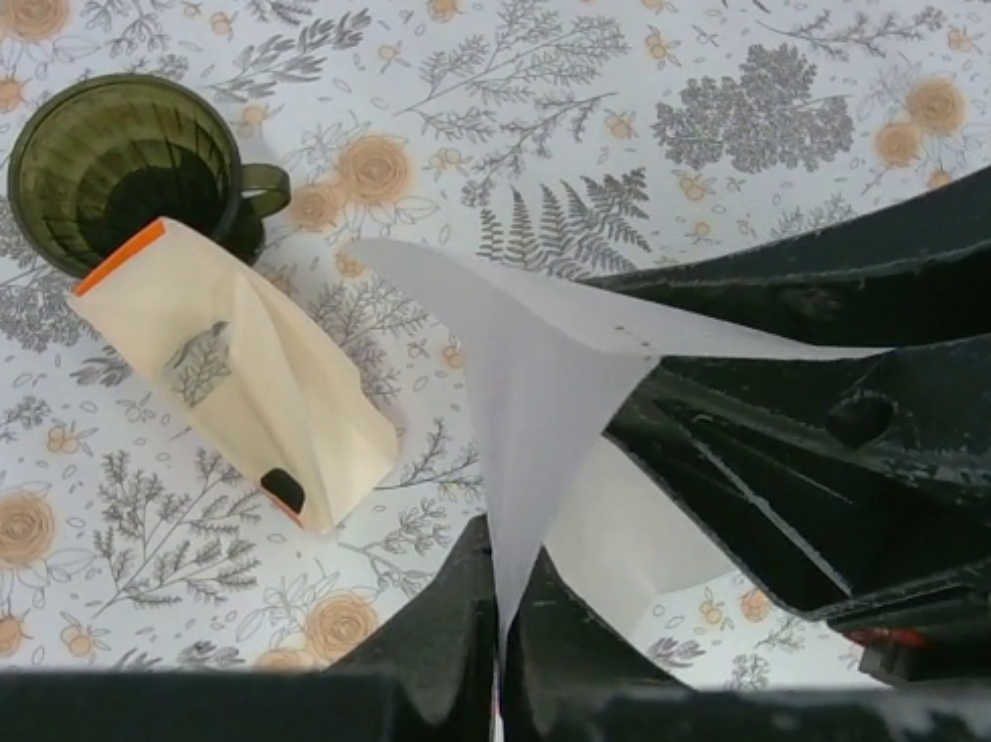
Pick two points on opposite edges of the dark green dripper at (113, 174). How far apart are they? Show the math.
Real size ≈ 10.9 cm
Endpoints: (6, 184), (243, 162)
Size in pixels = √((243 - 6)² + (184 - 162)²) = 238 px
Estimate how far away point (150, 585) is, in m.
0.42
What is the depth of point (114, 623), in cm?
41.8
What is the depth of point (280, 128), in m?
0.47
